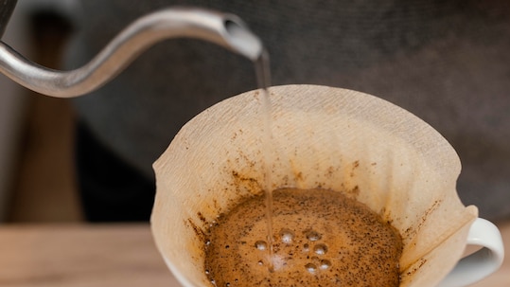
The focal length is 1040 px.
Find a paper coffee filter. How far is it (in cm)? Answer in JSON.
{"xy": [313, 159], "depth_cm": 42.6}
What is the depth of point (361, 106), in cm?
40.7
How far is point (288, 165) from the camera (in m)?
0.426
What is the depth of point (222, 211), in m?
0.421
